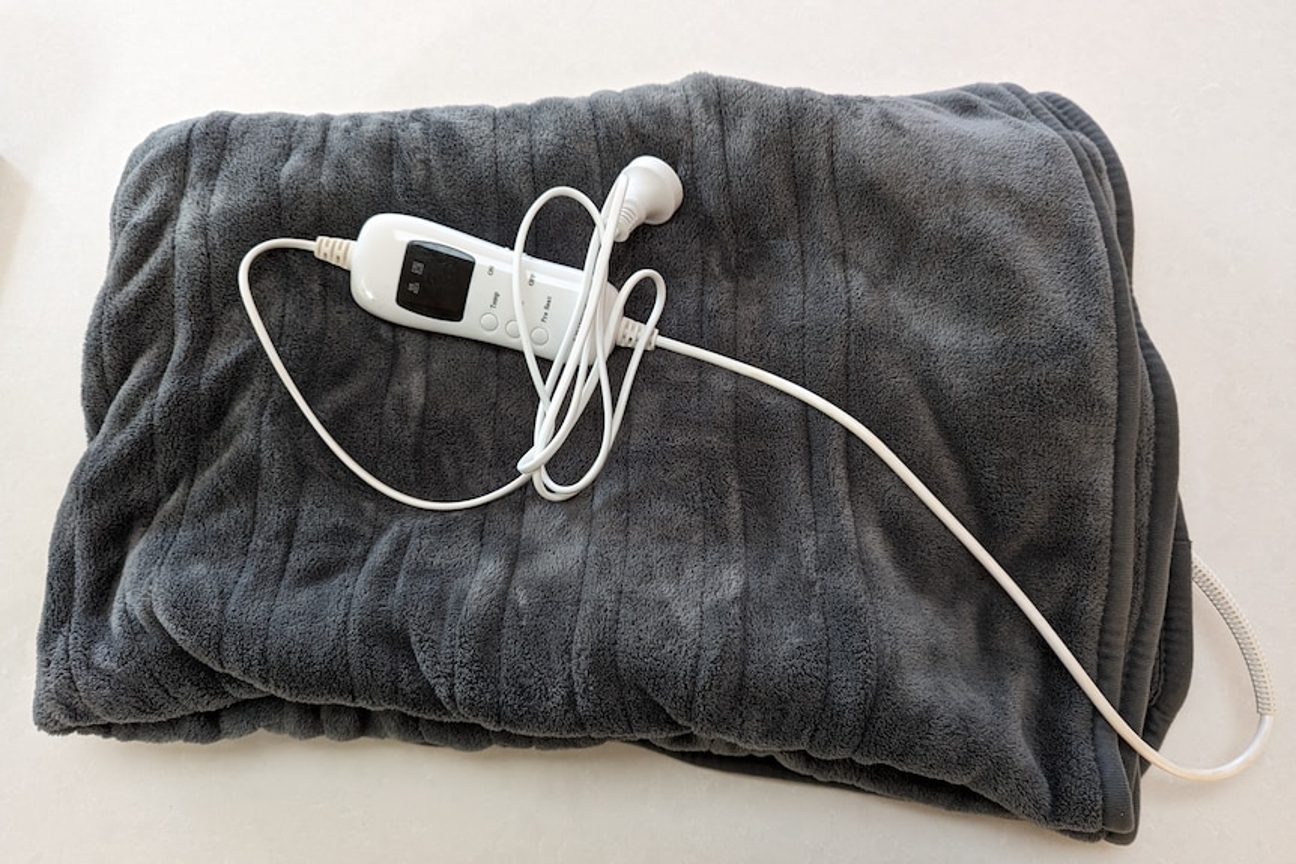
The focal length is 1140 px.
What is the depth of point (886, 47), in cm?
72.4
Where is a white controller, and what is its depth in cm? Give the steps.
Pixel: (459, 286)
Endpoints: (354, 256), (609, 307)
Apparent size = sqrt((609 - 354)**2 + (307 - 256)**2) = 260 px
Actual size ~ 13.7 cm
Depth = focal length * actual size / apparent size = 1140 * 13.7 / 260 = 60.1 cm
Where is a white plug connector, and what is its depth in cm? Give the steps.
Pixel: (648, 196)
Endpoints: (621, 242), (665, 163)
Apparent size = sqrt((665 - 621)**2 + (242 - 163)**2) = 90 px
Actual size ~ 4.7 cm
Depth = focal length * actual size / apparent size = 1140 * 4.7 / 90 = 59.5 cm
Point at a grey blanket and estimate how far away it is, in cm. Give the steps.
Pixel: (702, 463)
Endpoints: (89, 445), (1171, 463)
Apparent size = sqrt((1171 - 89)**2 + (463 - 445)**2) = 1082 px
Actual size ~ 56.4 cm
Depth = focal length * actual size / apparent size = 1140 * 56.4 / 1082 = 59.4 cm
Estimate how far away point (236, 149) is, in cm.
62.8
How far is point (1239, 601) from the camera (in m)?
0.63
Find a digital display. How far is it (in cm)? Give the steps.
Pixel: (435, 281)
Endpoints: (420, 241), (448, 320)
Apparent size = sqrt((448 - 420)**2 + (320 - 241)**2) = 84 px
Actual size ~ 4.4 cm
Depth = focal length * actual size / apparent size = 1140 * 4.4 / 84 = 59.7 cm
